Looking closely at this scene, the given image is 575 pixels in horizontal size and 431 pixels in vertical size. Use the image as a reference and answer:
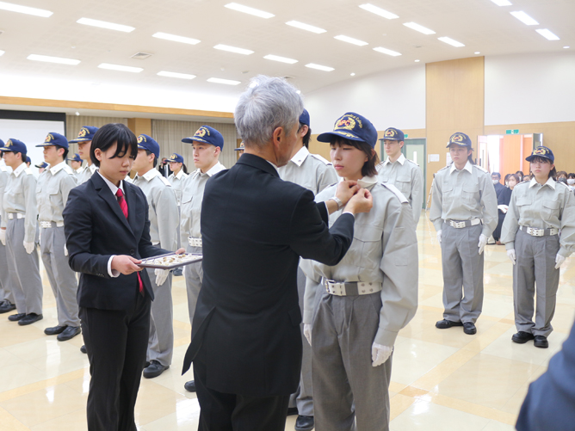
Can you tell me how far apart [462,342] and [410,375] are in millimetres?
988

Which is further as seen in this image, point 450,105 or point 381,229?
point 450,105

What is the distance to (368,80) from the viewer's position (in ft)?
60.1

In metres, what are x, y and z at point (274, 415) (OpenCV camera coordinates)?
(-0.05, 0.69, 1.57)

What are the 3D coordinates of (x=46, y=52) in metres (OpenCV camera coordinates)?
(-6.74, -4.57, 12.62)

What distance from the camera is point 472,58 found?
626 inches

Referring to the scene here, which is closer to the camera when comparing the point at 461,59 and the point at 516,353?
the point at 516,353

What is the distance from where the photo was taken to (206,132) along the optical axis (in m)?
3.49

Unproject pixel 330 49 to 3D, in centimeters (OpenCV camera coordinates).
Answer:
(138, -528, 1436)

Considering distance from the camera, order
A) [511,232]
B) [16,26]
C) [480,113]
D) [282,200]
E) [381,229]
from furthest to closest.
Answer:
[480,113], [16,26], [511,232], [381,229], [282,200]

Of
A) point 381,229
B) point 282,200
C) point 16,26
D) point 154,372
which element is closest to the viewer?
point 282,200

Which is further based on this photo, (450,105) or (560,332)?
(450,105)

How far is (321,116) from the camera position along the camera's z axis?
2033 centimetres

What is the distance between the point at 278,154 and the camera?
157cm

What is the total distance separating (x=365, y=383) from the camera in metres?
2.01

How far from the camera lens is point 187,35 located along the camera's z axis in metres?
12.1

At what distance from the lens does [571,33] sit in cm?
1266

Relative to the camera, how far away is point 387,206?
6.56 ft

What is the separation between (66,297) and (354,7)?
9.24 m

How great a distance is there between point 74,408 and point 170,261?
1869mm

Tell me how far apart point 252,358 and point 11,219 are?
4.82m

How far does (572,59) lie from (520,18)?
4.02 meters

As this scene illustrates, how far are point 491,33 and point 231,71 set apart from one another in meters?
8.53
